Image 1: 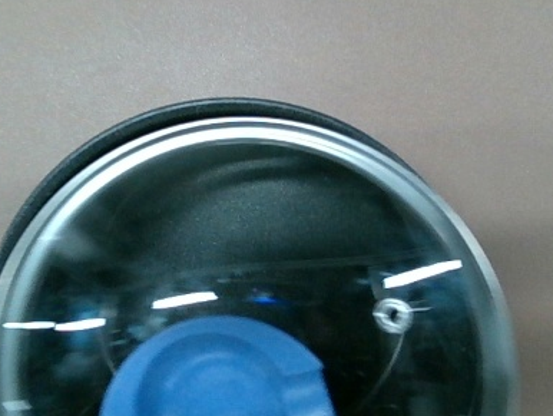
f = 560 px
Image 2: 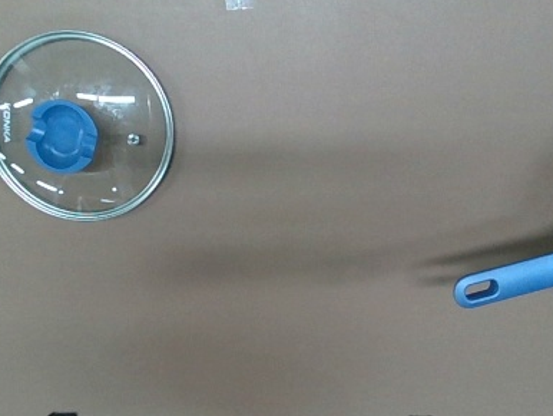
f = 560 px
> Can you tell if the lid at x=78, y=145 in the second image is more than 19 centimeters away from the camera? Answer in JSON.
{"estimate": true}
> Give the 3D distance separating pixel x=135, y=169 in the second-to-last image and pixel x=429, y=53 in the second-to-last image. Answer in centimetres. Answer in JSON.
{"estimate_cm": 15.2}
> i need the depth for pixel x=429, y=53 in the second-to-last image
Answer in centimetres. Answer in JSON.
{"estimate_cm": 25.6}
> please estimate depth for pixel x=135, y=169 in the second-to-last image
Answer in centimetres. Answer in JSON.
{"estimate_cm": 17.5}
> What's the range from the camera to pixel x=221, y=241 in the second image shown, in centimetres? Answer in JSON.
{"estimate_cm": 54.0}
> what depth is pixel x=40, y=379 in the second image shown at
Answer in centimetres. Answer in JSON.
{"estimate_cm": 57.9}
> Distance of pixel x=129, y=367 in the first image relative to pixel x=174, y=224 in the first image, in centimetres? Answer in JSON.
{"estimate_cm": 5.6}
